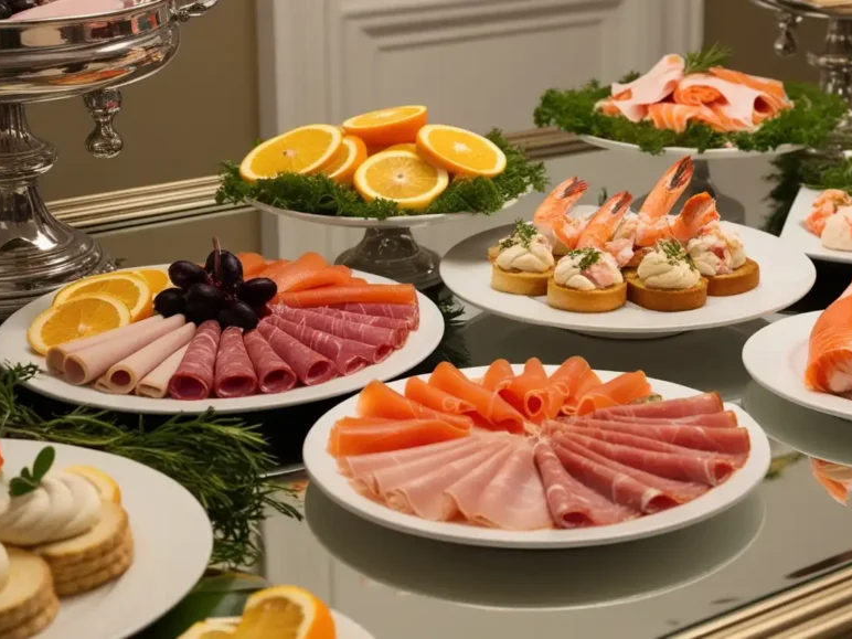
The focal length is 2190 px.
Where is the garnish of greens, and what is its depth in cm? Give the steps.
Position in the image: (382, 209)
Edge pixels: (215, 196), (547, 183)
Size in pixels = sqrt((547 - 215)^2 + (196 - 183)^2) = 332 px
True size: about 28.1 cm
Distance = focal length * true size / size in pixels = 2190 * 28.1 / 332 = 185.4 cm
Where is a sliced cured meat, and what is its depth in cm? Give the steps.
Position in the image: (677, 434)
Edge pixels: (562, 419), (747, 445)
Size in pixels = sqrt((747 - 562)^2 + (445 - 419)^2) = 187 px
True size: about 12.5 cm
Distance = focal length * true size / size in pixels = 2190 * 12.5 / 187 = 146.4 cm
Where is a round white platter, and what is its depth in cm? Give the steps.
Position in the image: (535, 538)
Edge pixels: (312, 480), (753, 487)
Size in pixels = sqrt((753 - 312)^2 + (487 - 480)^2) = 441 px
True size: about 28.1 cm
Distance = focal length * true size / size in pixels = 2190 * 28.1 / 441 = 139.5 cm
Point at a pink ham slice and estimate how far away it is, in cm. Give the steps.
Position in the image: (347, 329)
Edge pixels: (270, 309), (403, 344)
Size in pixels = sqrt((403 - 270)^2 + (344 - 309)^2) = 138 px
True size: about 10.3 cm
Distance = focal length * true size / size in pixels = 2190 * 10.3 / 138 = 163.5 cm
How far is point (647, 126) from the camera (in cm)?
215.7
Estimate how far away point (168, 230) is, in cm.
198.7
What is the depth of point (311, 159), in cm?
192.1
